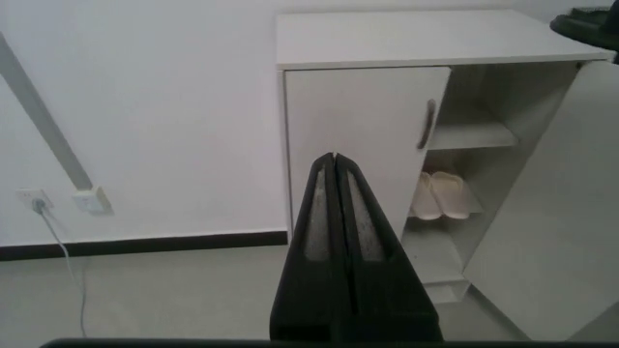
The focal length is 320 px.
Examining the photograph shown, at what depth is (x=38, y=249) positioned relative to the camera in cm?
104.6

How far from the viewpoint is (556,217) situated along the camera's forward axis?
0.599 meters

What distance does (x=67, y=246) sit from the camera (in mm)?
1045

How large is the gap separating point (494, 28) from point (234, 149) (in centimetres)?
62.6

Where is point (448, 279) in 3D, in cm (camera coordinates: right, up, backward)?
(38.5, -28.2, -87.0)

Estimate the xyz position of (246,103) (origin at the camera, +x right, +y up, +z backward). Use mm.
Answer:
(-149, 177, -764)

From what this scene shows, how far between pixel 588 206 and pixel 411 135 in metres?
0.342

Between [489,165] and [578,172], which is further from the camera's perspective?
[489,165]

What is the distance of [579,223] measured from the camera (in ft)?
1.860

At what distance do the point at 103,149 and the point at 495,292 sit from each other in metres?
1.058

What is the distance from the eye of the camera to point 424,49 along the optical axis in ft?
1.498

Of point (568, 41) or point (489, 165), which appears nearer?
point (568, 41)

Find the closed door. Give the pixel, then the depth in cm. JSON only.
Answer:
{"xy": [368, 126], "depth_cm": 49.9}

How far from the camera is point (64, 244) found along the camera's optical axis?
103.6 cm

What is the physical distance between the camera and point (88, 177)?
2.854 ft

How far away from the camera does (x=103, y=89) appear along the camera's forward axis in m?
0.716

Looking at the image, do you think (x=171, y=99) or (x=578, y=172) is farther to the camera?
(x=171, y=99)

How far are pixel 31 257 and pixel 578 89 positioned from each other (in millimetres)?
1534
